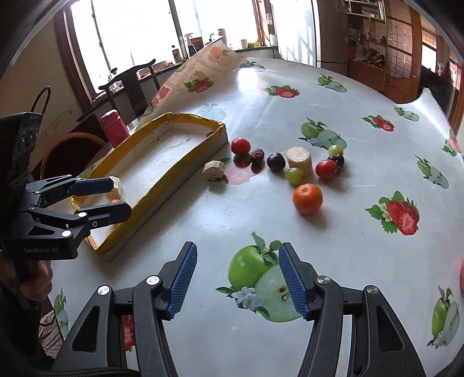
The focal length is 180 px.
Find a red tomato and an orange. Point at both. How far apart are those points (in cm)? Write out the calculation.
Red tomato: pixel (240, 147), depth ≈ 27.9 cm
Orange: pixel (306, 195), depth ≈ 18.4 cm
Offset across the image ≈ 10.6 cm
Depth offset = 27.9 - 18.4 = 9.5 cm
Distance = sqrt(offset across the image^2 + depth offset^2) = sqrt(10.6^2 + 9.5^2) = 14.2 cm
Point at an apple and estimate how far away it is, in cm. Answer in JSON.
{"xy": [248, 265], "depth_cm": 16.9}
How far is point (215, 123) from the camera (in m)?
0.314
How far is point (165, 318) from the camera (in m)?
0.061
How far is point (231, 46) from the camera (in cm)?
117.0
